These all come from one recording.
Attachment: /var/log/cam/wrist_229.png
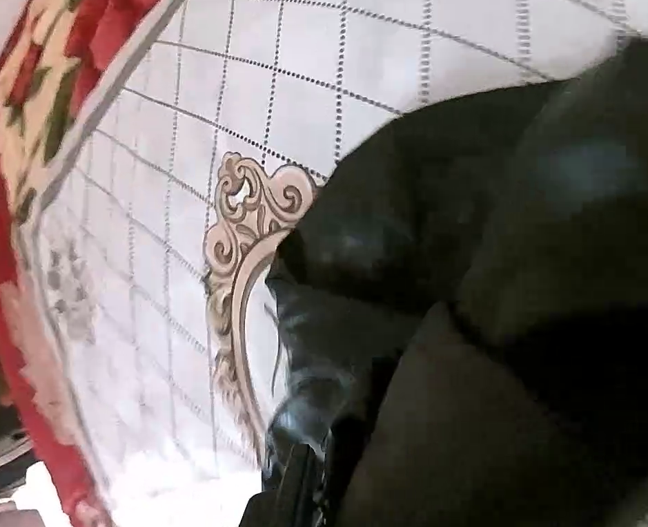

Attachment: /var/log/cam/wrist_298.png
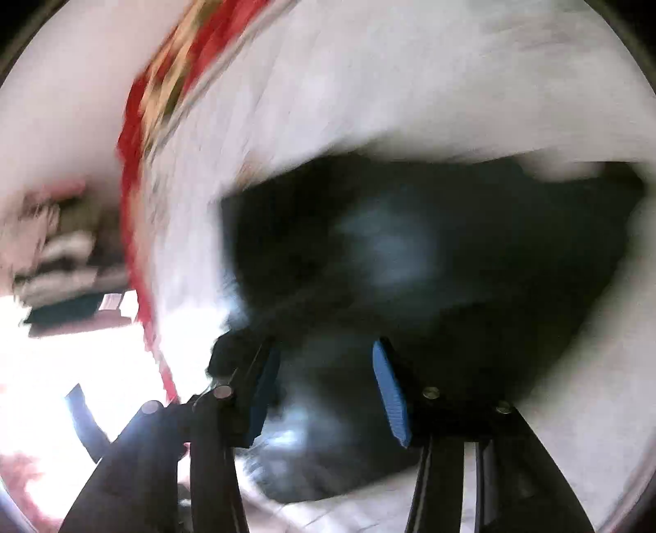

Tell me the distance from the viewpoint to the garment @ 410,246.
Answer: About 12.7 cm.
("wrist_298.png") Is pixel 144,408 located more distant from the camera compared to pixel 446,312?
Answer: No
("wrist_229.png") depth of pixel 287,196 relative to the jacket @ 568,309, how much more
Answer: That's about 12.3 cm.
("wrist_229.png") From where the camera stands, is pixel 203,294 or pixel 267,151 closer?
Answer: I'd say pixel 267,151.
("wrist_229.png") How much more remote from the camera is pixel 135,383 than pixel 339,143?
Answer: The gap is 11.0 cm.
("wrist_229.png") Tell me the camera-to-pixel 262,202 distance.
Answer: I'd say 21.8 cm.
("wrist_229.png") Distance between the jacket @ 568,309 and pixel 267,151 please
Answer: Around 16.9 cm, point to point.
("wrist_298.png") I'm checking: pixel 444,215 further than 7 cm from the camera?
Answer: Yes
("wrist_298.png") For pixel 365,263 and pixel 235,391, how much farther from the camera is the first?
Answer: Around 6.7 cm deeper.
